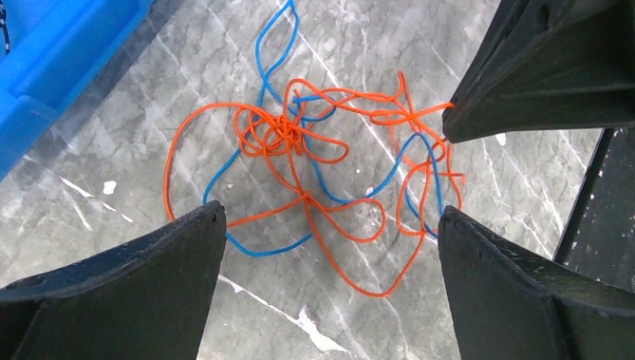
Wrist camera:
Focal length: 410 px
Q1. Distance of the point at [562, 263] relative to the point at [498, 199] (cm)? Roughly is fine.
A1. 6

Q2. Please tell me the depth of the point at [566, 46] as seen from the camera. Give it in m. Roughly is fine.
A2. 0.13

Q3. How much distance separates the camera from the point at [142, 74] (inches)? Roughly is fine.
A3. 9

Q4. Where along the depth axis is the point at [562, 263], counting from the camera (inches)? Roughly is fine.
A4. 11

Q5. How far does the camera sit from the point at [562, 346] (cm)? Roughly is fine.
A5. 6

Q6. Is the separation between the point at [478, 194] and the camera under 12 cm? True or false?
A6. false

